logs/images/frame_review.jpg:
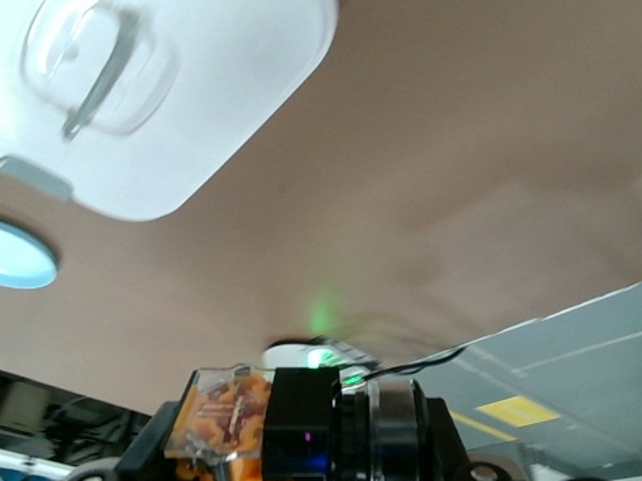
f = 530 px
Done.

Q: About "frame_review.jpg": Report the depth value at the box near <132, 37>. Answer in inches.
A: 14
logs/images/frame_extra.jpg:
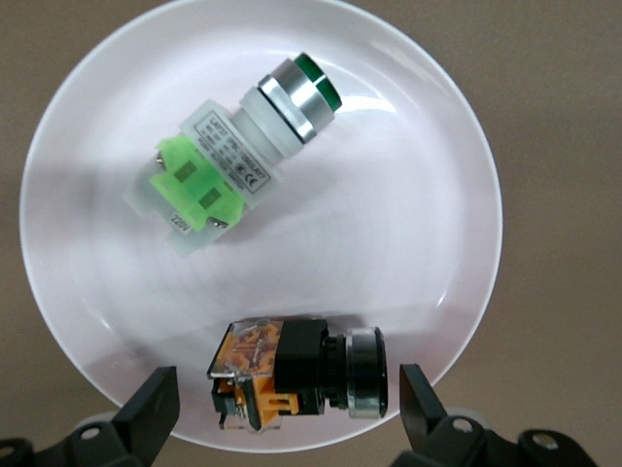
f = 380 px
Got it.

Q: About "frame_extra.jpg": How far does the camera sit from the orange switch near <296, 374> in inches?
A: 6
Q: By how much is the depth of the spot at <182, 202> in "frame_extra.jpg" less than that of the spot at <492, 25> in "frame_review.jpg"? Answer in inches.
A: 14
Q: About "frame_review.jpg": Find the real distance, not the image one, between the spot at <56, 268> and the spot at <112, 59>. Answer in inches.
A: 25
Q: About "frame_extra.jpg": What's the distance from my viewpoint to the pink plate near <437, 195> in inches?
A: 6
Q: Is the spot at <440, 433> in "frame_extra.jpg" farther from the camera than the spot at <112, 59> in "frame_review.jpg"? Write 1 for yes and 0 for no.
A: 0
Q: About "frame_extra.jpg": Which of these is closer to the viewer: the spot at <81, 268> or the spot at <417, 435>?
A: spot at <417, 435>
